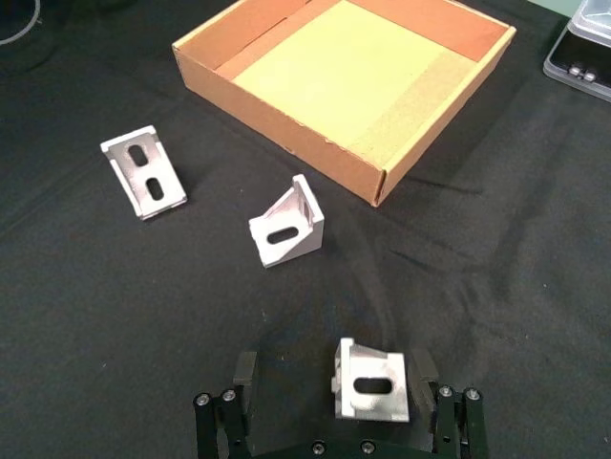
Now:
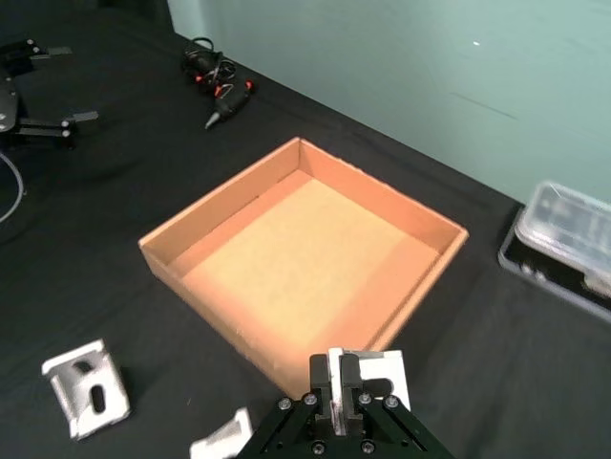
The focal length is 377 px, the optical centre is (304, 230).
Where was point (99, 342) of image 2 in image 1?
[151, 127]
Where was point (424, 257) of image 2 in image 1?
[462, 67]
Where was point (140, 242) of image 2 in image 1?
[174, 45]
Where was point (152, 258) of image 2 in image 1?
[188, 59]
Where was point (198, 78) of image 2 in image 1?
out of view
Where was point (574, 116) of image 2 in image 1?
out of view
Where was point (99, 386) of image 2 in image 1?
[155, 179]
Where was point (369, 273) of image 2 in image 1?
[409, 83]
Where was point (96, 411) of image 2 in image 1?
[155, 199]
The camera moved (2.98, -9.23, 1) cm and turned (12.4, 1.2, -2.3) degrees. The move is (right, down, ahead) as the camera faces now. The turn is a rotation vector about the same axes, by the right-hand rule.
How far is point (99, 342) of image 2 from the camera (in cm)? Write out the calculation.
Same point in image 1: (151, 127)
Lens distortion: small
Without the rotation = (151, 127) rotated by (-12.4, -1.2, 2.3) degrees = (150, 205)
Parallax in y = 205 − 342 = -137 px
Pixels from centre = 205 − 230 = -25 px
Depth = (focal length × move down − pixels from centre × move ahead) ÷ parallax = (377 × (-9.23) − (-25) × 1) ÷ (-137) = (-3479.71 − (-25)) ÷ (-137) = -3454.71 ÷ (-137) = 25.2 cm
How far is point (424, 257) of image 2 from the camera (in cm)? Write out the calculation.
Same point in image 1: (462, 67)
Lens distortion: small
Without the rotation = (462, 67) rotated by (-12.4, -1.2, 2.3) degrees = (448, 163)
Parallax in y = 163 − 257 = -94 px
Pixels from centre = 163 − 230 = -67 px
Depth = (focal length × move down − pixels from centre × move ahead) ÷ parallax = (377 × (-9.23) − (-67) × 1) ÷ (-94) = (-3479.71 − (-67)) ÷ (-94) = -3412.71 ÷ (-94) = 36.3 cm
